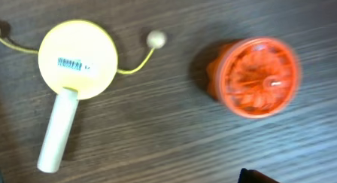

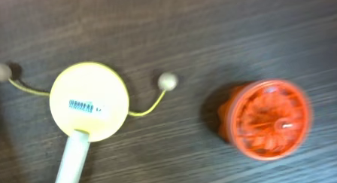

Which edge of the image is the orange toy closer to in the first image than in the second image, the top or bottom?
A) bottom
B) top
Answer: B
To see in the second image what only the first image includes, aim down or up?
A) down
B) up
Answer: A
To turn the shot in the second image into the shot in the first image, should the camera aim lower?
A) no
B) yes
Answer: B
